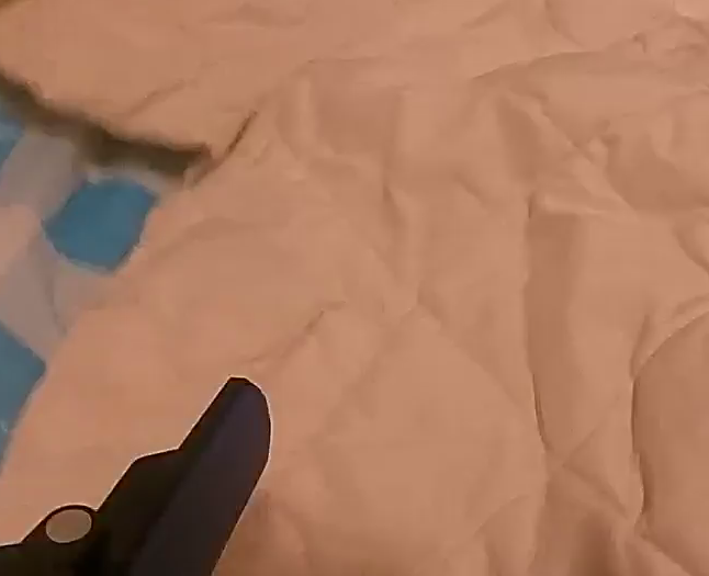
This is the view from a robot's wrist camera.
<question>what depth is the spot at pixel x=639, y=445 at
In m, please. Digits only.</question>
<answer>0.184</answer>
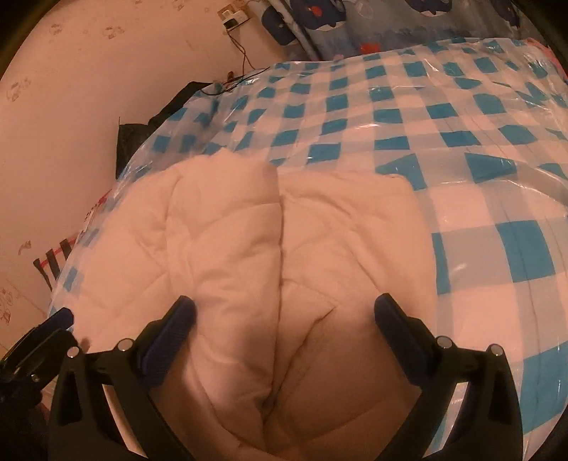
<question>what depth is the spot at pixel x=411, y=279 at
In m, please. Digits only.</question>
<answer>0.102</answer>
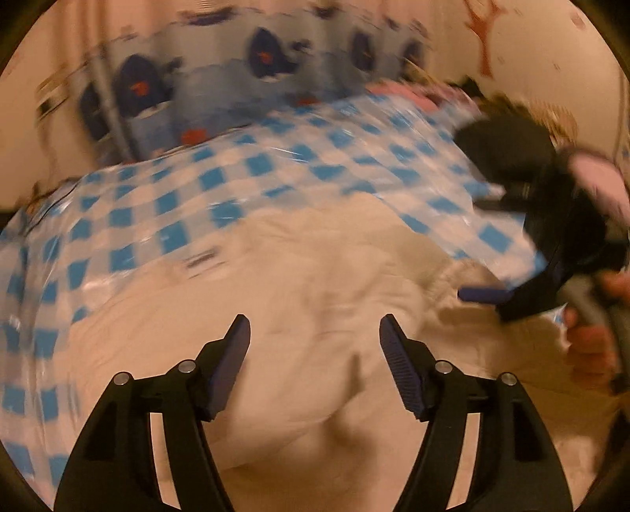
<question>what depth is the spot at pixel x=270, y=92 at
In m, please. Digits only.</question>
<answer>0.704</answer>
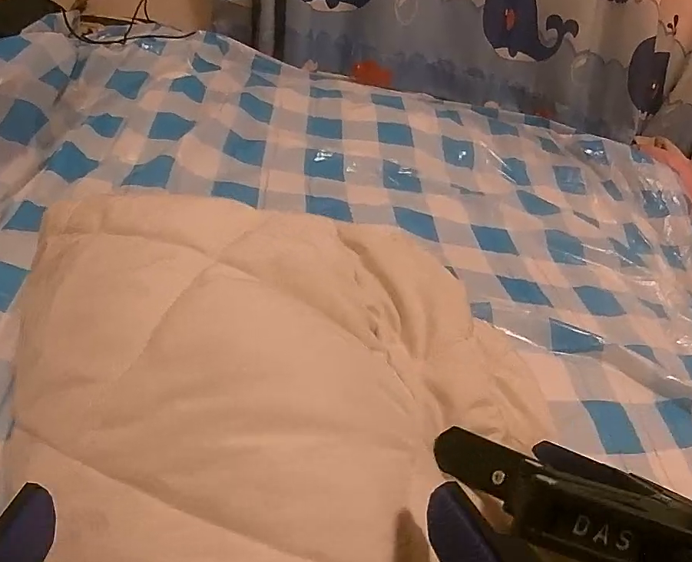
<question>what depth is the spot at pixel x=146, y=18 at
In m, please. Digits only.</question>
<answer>0.926</answer>
